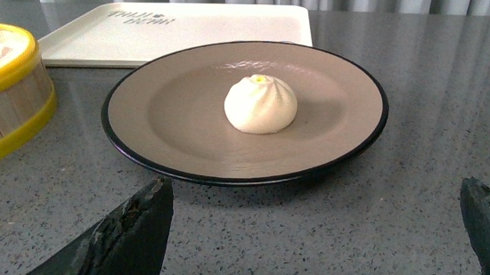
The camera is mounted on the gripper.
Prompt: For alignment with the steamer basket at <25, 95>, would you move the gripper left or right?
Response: Left

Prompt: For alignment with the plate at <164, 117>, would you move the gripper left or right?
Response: Left

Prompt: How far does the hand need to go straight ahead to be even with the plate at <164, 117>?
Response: 17.2cm

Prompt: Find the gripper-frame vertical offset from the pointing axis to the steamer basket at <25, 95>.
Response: 7.4cm down

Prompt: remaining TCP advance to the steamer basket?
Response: 19.3cm

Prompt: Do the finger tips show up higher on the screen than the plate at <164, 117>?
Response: No

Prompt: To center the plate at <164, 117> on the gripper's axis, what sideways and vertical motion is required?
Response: 10.4cm left, 8.3cm down

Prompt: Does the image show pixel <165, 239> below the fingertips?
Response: Yes

